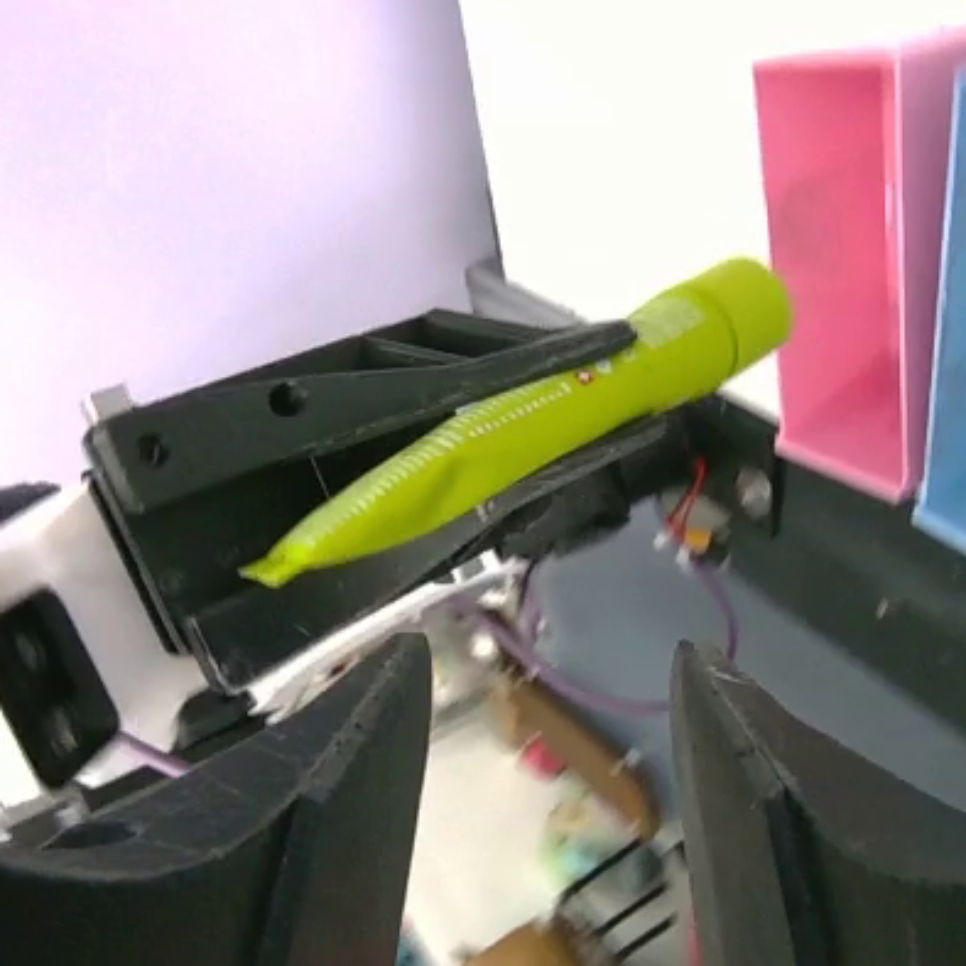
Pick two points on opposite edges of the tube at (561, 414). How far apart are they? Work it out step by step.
Real span: about 14.9 cm
Edge pixels: (269, 585), (782, 287)
Span in pixels = sqrt((782 - 269)^2 + (585 - 287)^2) = 593 px
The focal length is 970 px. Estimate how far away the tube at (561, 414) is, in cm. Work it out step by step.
Distance = focal length * real span / span in pixels = 970 * 14.9 / 593 = 24.4 cm
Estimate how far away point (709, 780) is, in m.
0.110
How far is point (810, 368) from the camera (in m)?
0.440
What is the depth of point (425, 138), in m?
0.776
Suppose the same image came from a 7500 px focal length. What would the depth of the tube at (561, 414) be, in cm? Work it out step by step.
Distance = focal length * real span / span in pixels = 7500 * 14.9 / 593 = 188.4 cm
